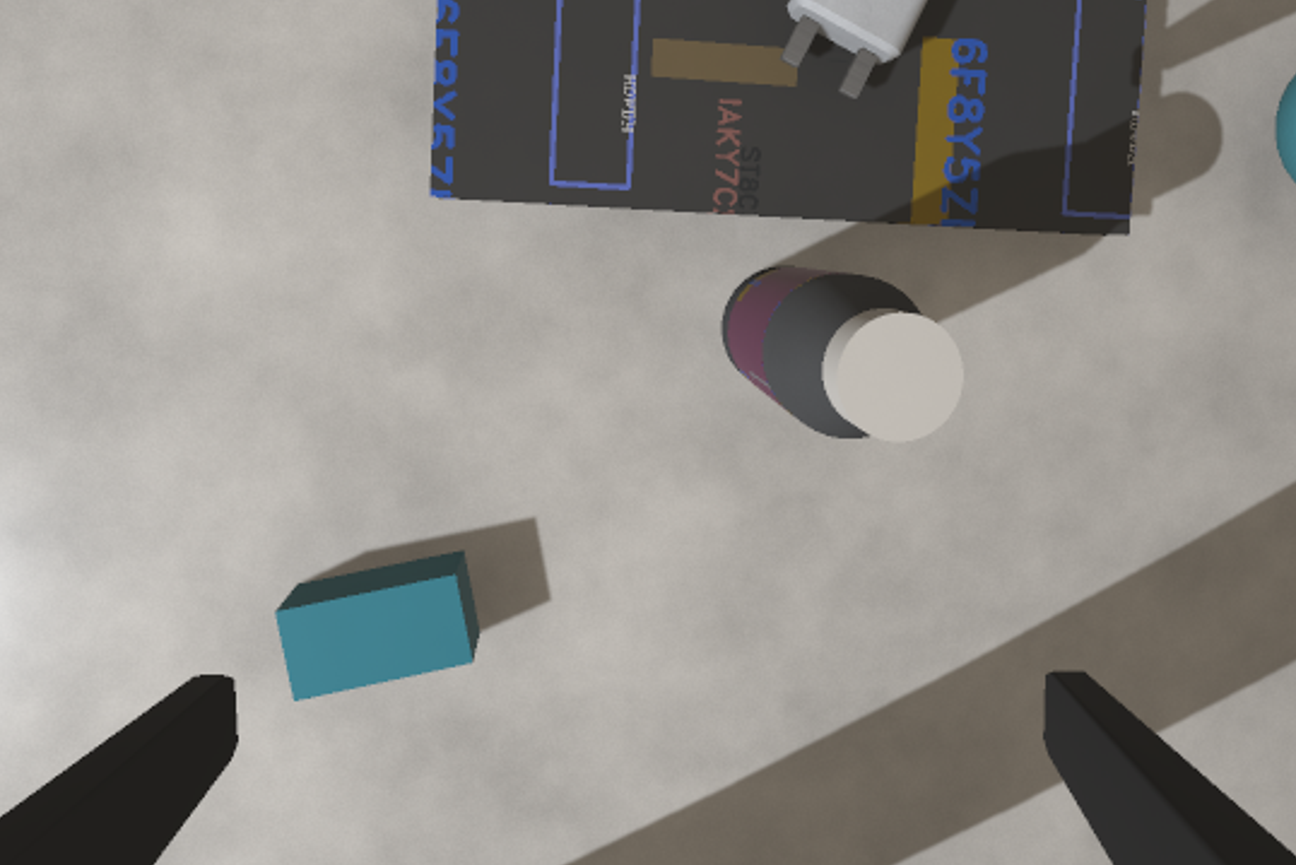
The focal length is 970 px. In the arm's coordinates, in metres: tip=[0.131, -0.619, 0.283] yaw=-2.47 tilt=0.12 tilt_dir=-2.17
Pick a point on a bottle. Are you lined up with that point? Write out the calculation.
Bottle: at (844, 352)
Spot straight below the gripper: (595, 402)
Error right in the picture ≈ 0.053 m
Error up in the picture ≈ 0.032 m
Picture right, in the arm's axes = (cos(yaw), sin(yaw)) = (cos(-2.47), sin(-2.47)) = (-0.783, -0.622)
Picture up, in the arm's axes = (-sin(yaw), cos(yaw)) = (0.622, -0.783)
Move = error right · picture right + error up · picture up = 0.053 · (-0.783, -0.622) + 0.032 · (0.622, -0.783) = (-0.022, -0.058) m
Target = tip + move = (0.131, -0.619) + (-0.022, -0.058) = (0.109, -0.677) m
Distance to move = √((-0.022)² + (-0.058)²) = 0.062 m
Lined up (within 0.02 m)? 0.062 ≥ 0.02, so no
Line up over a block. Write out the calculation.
Block: at (379, 625)
Spot straight below the gripper: (595, 402)
Error right in the picture ≈ -0.071 m
Error up in the picture ≈ -0.066 m
Picture right, in the arm's axes = (cos(yaw), sin(yaw)) = (cos(-2.47), sin(-2.47)) = (-0.783, -0.622)
Picture up, in the arm's axes = (-sin(yaw), cos(yaw)) = (0.622, -0.783)
Move = error right · picture right + error up · picture up = -0.071 · (-0.783, -0.622) + (-0.066) · (0.622, -0.783) = (0.015, 0.096) m
Target = tip + move = (0.131, -0.619) + (0.015, 0.096) = (0.146, -0.523) m
Distance to move = √(0.015² + 0.096²) = 0.097 m
Lined up before moving (within 0.02 m)? 0.097 ≥ 0.02, so no
